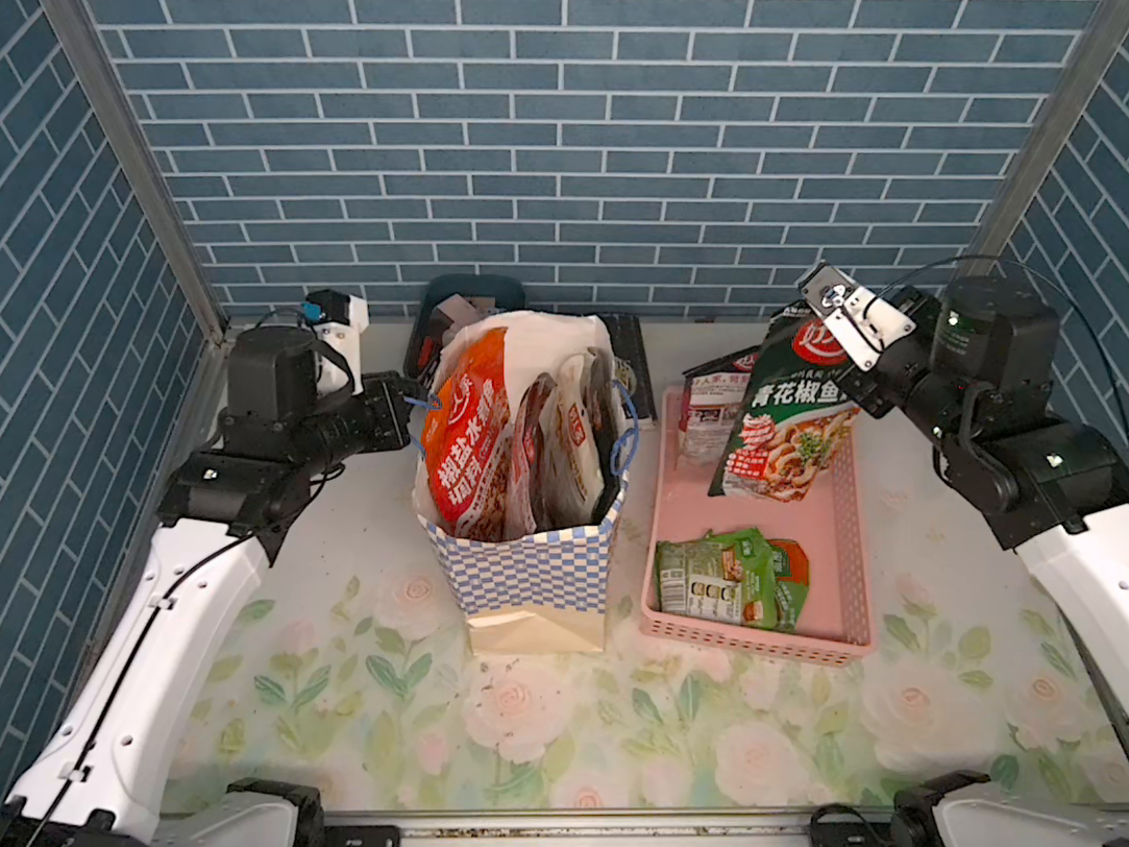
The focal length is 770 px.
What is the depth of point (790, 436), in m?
0.808
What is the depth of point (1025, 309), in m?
0.491
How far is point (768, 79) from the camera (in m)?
0.966
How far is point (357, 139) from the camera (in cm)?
102.7
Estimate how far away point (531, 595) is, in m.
0.803
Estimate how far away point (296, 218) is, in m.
1.131
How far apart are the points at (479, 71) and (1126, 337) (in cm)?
83.0
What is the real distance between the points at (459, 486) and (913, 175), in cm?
76.7
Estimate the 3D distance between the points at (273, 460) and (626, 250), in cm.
74.0
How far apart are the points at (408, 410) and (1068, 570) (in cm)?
53.0
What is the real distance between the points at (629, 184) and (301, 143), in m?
0.450
